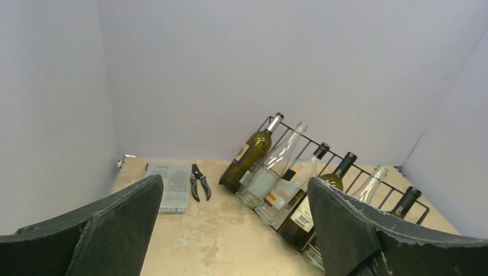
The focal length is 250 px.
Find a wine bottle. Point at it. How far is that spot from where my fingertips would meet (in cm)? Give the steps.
Where the fingertips would meet: at (234, 180), depth: about 14.8 cm
Wine bottle: at (253, 152), depth: about 77.6 cm
Ahead = object depth - fingertip depth = 77.6 - 14.8 = 62.8 cm
Right of the fingertips: about 2.8 cm
Down from the fingertips: about 1.6 cm
Distance = sqrt(ahead^2 + right^2 + down^2) = sqrt(62.8^2 + 2.8^2 + 1.6^2) = 62.9 cm
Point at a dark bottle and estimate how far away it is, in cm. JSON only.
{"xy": [297, 230], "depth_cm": 63.2}
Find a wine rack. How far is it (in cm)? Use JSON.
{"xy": [392, 189], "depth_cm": 91.6}
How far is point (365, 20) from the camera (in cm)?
75.9
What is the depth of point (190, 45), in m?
0.731
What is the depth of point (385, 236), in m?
0.067
